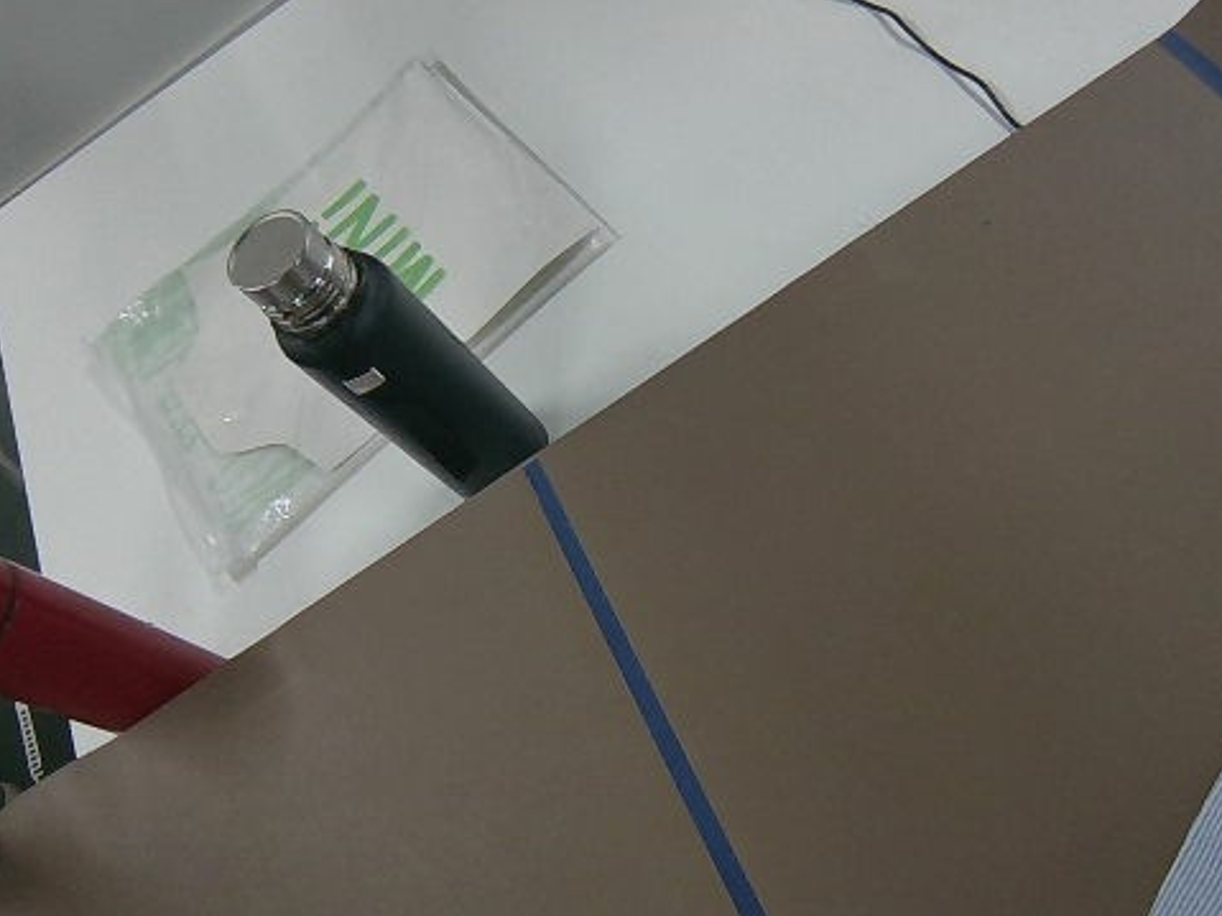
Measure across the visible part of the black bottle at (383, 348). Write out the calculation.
True span ≈ 6.7 cm
Edges: (337, 395), (426, 307)
Span in pixels = √((426 − 337)² + (395 − 307)²) = 125 px
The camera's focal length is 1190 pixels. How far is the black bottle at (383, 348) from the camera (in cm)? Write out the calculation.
Depth = focal length × true span ÷ span in pixels = 1190 × 6.7 ÷ 125 = 63.8 cm
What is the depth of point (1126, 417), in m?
0.54
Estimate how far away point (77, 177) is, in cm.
106.5
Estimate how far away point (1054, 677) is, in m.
0.50
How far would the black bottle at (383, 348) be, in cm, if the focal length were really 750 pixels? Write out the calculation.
Depth = focal length × true span ÷ span in pixels = 750 × 6.7 ÷ 125 = 40.2 cm
